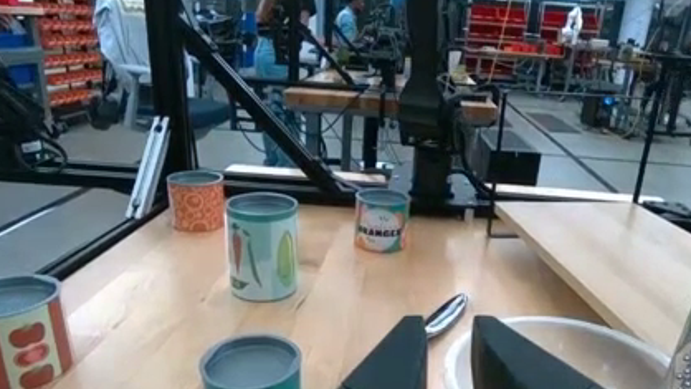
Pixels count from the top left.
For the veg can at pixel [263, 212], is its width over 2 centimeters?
Yes.
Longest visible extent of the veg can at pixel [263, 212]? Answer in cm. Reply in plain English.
around 10.4 centimeters
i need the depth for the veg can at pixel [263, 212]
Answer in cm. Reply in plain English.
The veg can at pixel [263, 212] sits about 50.6 centimeters away.
